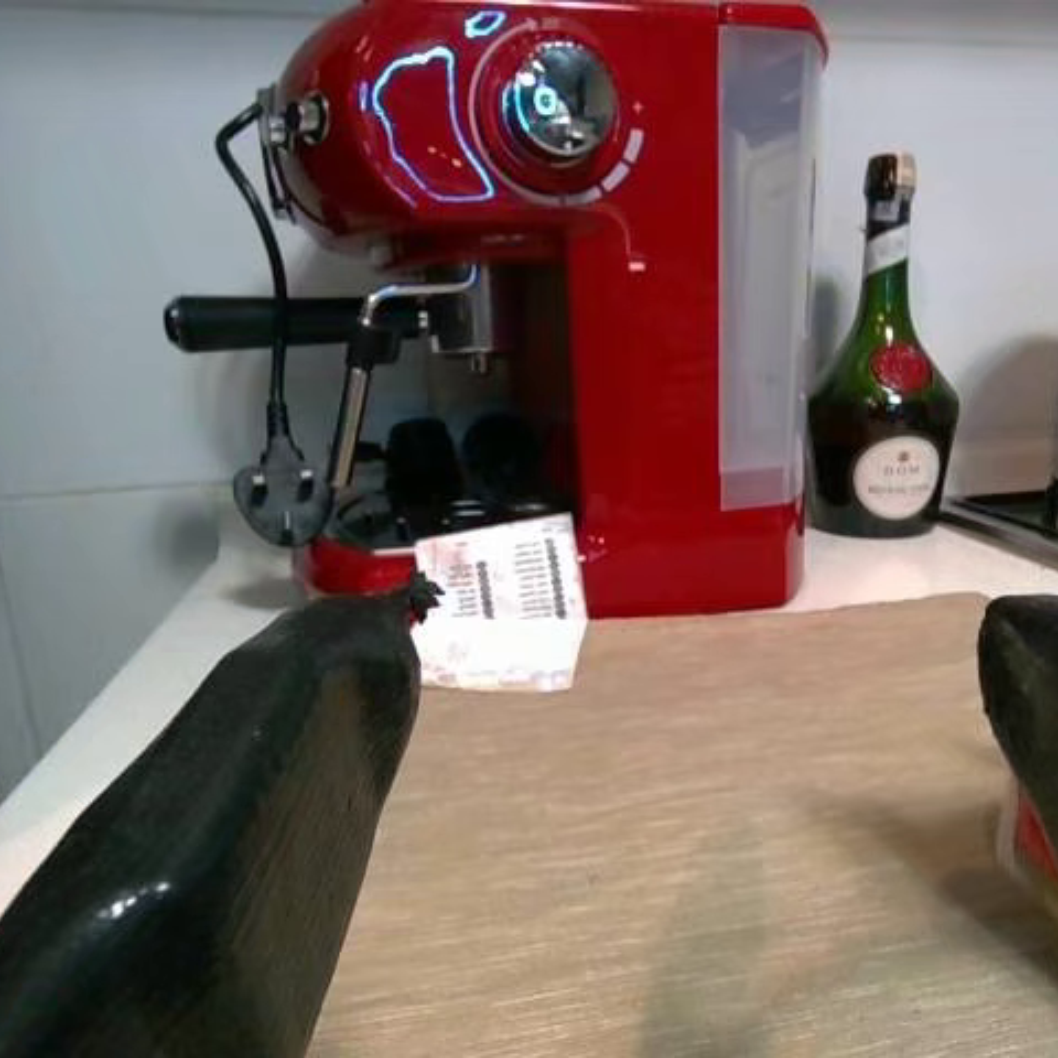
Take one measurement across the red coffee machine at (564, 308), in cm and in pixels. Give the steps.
Actual size: about 21.0 cm
Edges: (355, 308), (807, 308)
Size in pixels = 807 - 355 = 452 px
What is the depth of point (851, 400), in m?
0.564
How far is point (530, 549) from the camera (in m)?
0.404
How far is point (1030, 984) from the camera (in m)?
0.187
